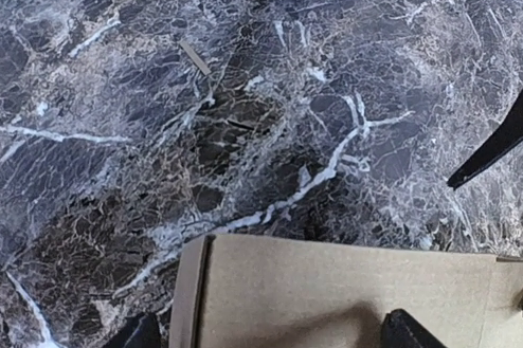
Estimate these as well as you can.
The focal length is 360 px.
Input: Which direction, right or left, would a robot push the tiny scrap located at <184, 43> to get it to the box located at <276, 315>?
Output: Right
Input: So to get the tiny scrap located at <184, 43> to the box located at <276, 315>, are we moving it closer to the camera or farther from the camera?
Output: Closer
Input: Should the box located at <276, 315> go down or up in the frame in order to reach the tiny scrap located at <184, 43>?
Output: Up
